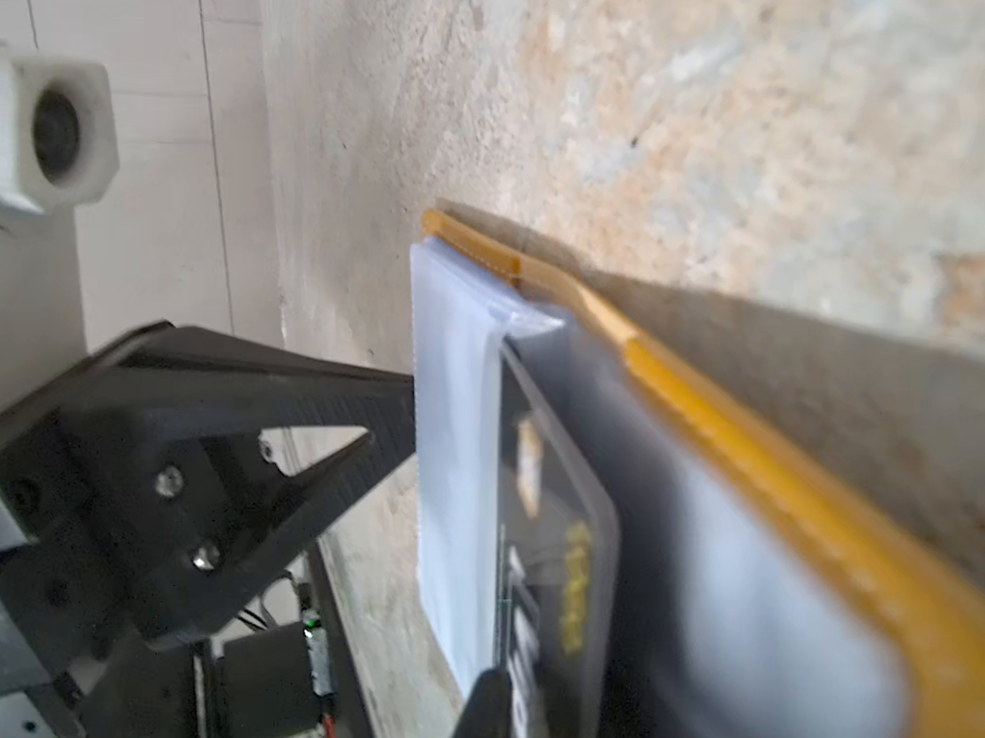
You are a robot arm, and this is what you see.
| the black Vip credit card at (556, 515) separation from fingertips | 3.1 centimetres |
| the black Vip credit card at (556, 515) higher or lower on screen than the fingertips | higher |
